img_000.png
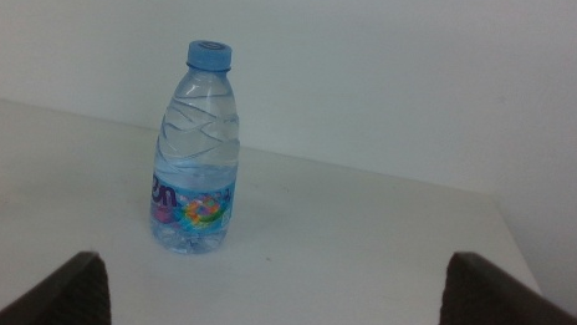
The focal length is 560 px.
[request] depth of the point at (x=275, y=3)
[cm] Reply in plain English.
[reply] The distance between the lens and the point at (x=275, y=3) is 60.9 cm.
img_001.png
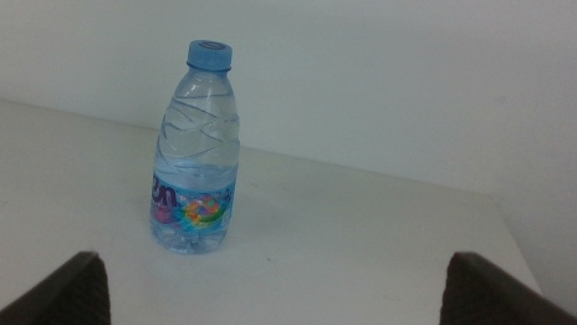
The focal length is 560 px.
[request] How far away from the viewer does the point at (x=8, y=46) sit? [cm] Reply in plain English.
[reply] Measured from the camera, the point at (x=8, y=46) is 65.0 cm away.
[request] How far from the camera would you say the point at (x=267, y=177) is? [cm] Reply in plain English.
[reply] The z-distance from the camera to the point at (x=267, y=177) is 62.1 cm.
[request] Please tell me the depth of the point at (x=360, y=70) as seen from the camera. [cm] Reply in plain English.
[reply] The range from the camera to the point at (x=360, y=70) is 63.8 cm.
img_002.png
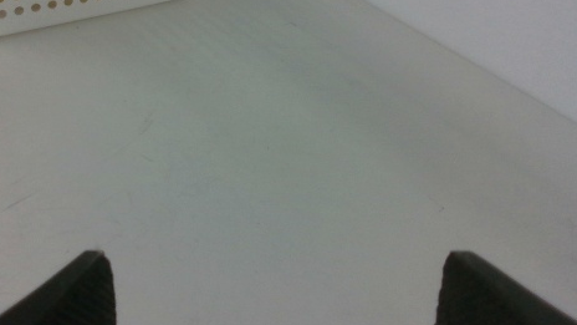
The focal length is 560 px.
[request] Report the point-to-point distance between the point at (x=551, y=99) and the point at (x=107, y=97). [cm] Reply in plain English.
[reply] The point at (x=551, y=99) and the point at (x=107, y=97) sit about 44.3 cm from each other.
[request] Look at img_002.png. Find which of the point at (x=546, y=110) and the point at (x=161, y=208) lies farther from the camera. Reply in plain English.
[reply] Looking at the point at (x=546, y=110) and the point at (x=161, y=208), the one further back is the point at (x=546, y=110).
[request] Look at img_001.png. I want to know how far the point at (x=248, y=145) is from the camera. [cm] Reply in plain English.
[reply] The range from the camera to the point at (x=248, y=145) is 68.4 cm.
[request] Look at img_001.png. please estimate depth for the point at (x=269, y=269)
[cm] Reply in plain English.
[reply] The depth at the point at (x=269, y=269) is 46.3 cm.
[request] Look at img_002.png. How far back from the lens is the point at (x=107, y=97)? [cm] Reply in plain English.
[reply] The estimated depth of the point at (x=107, y=97) from the camera is 49.2 cm.
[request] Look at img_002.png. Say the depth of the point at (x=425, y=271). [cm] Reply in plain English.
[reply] The point at (x=425, y=271) is at a depth of 41.9 cm.
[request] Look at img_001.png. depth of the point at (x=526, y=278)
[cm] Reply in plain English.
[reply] The camera is separated from the point at (x=526, y=278) by 53.9 cm.
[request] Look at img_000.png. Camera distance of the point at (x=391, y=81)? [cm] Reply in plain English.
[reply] Relative to the camera, the point at (x=391, y=81) sits at a depth of 63.9 cm.
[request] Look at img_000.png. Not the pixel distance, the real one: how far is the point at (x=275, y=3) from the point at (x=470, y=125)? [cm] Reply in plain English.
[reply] The Euclidean distance from the point at (x=275, y=3) to the point at (x=470, y=125) measures 26.0 cm.
